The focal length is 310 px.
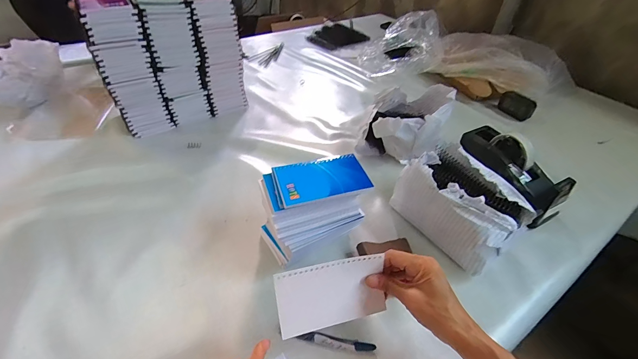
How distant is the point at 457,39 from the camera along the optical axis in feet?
3.33

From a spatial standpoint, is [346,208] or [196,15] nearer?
[346,208]

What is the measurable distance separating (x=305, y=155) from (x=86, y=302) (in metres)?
0.46

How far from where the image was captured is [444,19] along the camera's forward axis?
146.0 centimetres

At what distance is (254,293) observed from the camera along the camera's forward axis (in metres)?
0.46

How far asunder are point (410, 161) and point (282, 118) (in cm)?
43.6

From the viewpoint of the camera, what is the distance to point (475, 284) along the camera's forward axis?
47.8cm

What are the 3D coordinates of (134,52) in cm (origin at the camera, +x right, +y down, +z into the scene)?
(-36.4, -25.2, 61.1)

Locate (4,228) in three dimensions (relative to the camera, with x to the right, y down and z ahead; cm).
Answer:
(-52.8, 8.1, 51.8)

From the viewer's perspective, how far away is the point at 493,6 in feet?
4.04

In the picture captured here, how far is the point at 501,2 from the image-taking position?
1.19 m

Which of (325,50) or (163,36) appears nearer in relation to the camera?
(163,36)

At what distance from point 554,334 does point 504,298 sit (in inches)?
46.39

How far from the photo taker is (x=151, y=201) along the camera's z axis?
0.60 meters

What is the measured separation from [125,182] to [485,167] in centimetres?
68.3

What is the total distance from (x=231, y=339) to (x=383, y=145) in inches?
18.94

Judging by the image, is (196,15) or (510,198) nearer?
(510,198)

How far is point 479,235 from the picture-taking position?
0.44m

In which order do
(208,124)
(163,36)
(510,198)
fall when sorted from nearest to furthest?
(510,198), (163,36), (208,124)

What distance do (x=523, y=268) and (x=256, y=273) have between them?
0.43 meters

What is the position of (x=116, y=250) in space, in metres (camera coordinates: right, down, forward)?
(-0.334, 0.117, 0.511)

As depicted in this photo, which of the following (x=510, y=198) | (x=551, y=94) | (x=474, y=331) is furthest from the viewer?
(x=551, y=94)

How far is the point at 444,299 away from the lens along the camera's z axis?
1.084ft
